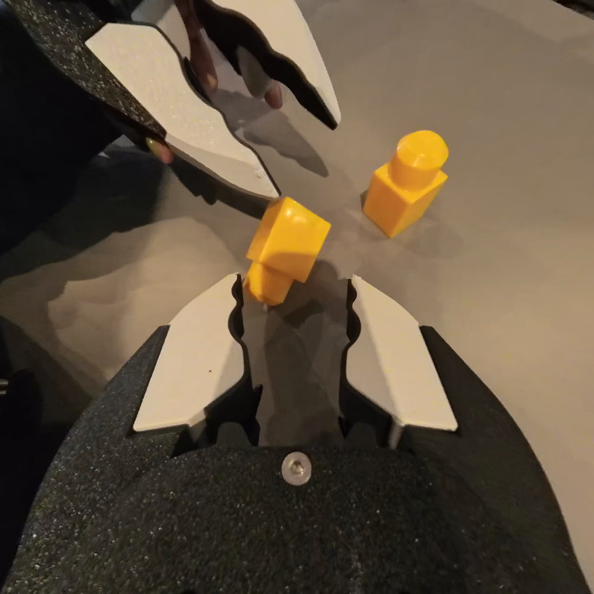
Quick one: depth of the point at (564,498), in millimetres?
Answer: 126 millimetres
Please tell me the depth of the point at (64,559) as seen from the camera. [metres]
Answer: 0.039 metres
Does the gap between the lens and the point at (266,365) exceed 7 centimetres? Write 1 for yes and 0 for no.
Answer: 1
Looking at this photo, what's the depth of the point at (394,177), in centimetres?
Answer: 14.6 centimetres
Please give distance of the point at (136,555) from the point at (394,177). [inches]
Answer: 6.8 inches
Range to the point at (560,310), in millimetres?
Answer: 157 millimetres
